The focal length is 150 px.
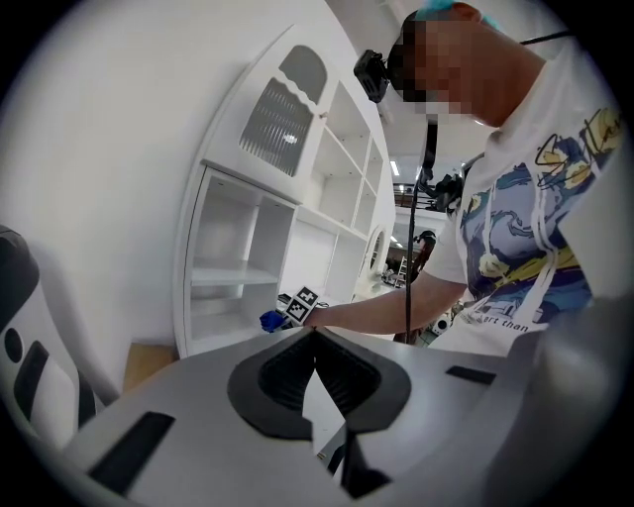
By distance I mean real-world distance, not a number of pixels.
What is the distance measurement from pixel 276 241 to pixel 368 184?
0.67m

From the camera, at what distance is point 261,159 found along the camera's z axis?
0.31 meters

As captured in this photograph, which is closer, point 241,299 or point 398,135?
point 241,299

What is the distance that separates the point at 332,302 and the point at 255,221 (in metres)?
0.75

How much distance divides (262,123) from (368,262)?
1.64 meters

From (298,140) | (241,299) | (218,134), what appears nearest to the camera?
(218,134)

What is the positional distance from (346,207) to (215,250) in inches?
25.92

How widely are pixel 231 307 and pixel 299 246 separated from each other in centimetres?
46.3

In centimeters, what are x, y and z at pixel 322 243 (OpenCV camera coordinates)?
(4.7, -5.9, 98.7)

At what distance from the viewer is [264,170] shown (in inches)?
12.82

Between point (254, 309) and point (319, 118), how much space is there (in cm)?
73.7

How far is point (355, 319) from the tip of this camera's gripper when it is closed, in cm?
27.2

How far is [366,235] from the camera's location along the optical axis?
3.255 feet

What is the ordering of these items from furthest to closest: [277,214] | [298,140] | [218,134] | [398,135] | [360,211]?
[398,135] → [360,211] → [277,214] → [298,140] → [218,134]

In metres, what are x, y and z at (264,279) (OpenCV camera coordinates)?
(-0.151, 0.084, 0.432)

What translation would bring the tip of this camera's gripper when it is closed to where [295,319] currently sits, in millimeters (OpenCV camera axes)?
(-63, 138, 290)

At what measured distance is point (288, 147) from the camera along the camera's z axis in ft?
1.22

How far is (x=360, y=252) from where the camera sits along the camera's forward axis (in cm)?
101.8

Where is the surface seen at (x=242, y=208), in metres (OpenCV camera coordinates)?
(-0.281, -0.167, 0.530)

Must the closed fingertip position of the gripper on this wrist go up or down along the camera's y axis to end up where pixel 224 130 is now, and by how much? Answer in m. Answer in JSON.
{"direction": "up", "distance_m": 0.308}

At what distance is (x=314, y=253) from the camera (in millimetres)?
945

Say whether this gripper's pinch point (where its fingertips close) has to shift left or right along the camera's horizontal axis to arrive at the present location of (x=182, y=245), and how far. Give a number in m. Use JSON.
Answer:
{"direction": "left", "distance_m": 0.276}

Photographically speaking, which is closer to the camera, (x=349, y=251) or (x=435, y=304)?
(x=435, y=304)

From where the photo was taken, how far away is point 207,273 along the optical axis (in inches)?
13.57

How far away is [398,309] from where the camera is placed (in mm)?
292

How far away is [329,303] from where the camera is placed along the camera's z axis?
996 millimetres

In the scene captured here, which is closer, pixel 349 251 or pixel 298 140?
pixel 298 140
